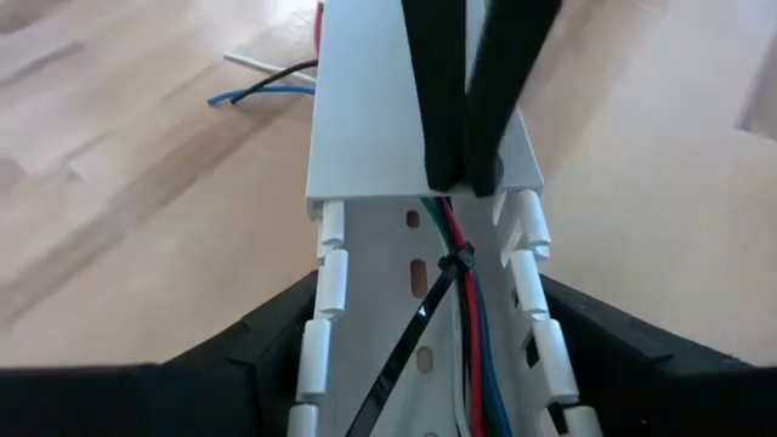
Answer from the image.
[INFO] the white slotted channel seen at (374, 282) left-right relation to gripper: left
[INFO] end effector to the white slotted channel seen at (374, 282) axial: 0.3in
